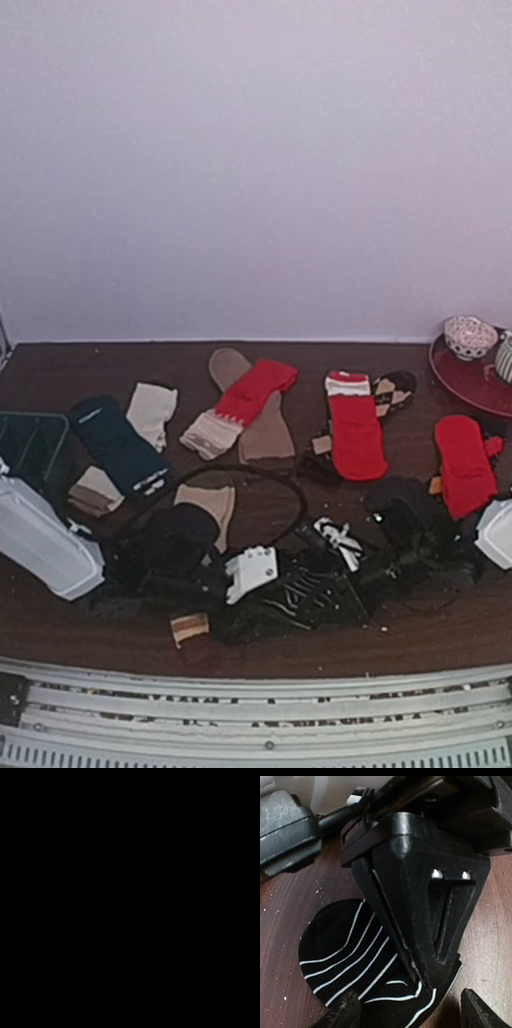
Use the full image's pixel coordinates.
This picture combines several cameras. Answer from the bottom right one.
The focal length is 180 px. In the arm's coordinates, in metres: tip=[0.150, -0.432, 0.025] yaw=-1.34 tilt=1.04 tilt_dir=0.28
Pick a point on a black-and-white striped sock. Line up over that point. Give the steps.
Black-and-white striped sock: pixel (341, 951)
Spot straight below the gripper: (410, 998)
Gap right in the picture ≈ -0.052 m
Gap up in the picture ≈ 0.033 m
Picture right, in the arm's axes = (cos(yaw), sin(yaw)) = (cos(-1.34), sin(-1.34)) = (0.229, -0.973)
Picture up, in the arm's axes = (-sin(yaw), cos(yaw)) = (0.973, 0.229)
Move = gap right · picture right + gap up · picture up = -0.052 · (0.229, -0.973) + 0.033 · (0.973, 0.229) = (0.020, 0.058) m
Goal = tip + move = (0.150, -0.432) + (0.020, 0.058) = (0.170, -0.374) m
Distance to move = √(0.020² + 0.058²) = 0.061 m
Lined up before the move (within 0.02 m)? 0.061 ≥ 0.02, so no
